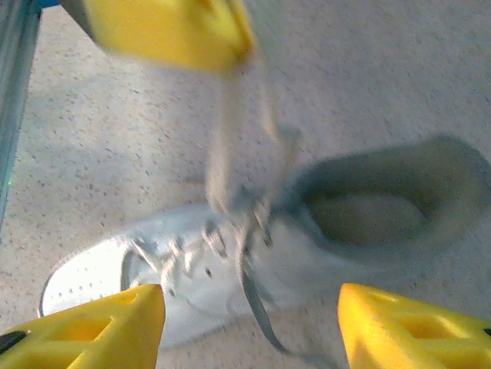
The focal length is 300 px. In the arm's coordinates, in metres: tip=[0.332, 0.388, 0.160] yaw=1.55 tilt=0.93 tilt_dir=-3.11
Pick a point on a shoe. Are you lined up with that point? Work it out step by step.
Shoe: at (336, 232)
Spot straight below the gripper: (264, 322)
Offset right in the image ≈ 0.061 m
Offset up in the image ≈ 0.067 m
Image right, in the arm's axes = (cos(yaw), sin(yaw)) = (cos(1.55), sin(1.55)) = (0.021, 1.000)
Image up, in the arm's axes = (-sin(yaw), cos(yaw)) = (-1.000, 0.021)
Move = offset right × image right + offset up × image up = 0.061 × (0.021, 1.000) + 0.067 × (-1.000, 0.021) = (-0.066, 0.062) m
Target = tip + move = (0.332, 0.388) + (-0.066, 0.062) = (0.266, 0.450) m
Length of the move = √((-0.066)² + 0.062²) = 0.091 m
Lined up (within 0.02 m)? 0.091 ≥ 0.02, so no
